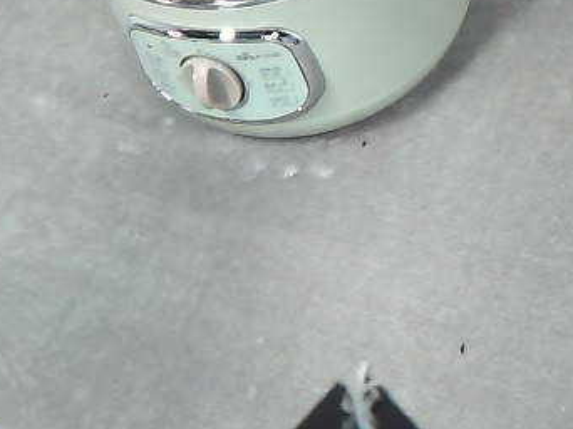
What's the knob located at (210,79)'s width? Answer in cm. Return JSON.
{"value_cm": 3.9}

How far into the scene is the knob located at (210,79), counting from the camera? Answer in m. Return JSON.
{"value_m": 0.448}

